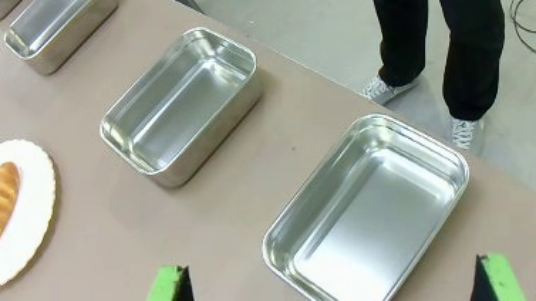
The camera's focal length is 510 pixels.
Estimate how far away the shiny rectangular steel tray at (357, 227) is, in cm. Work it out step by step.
Physical size ≈ 13.0 cm
Edges: (313, 174), (421, 253)
Size in pixels = √((421 - 313)² + (253 - 174)²) = 134 px
Distance = focal length × physical size / size in pixels = 510 × 13.0 / 134 = 49.5 cm
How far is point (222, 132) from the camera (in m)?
0.58
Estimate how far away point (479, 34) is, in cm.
114.3
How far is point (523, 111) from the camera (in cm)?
150.8
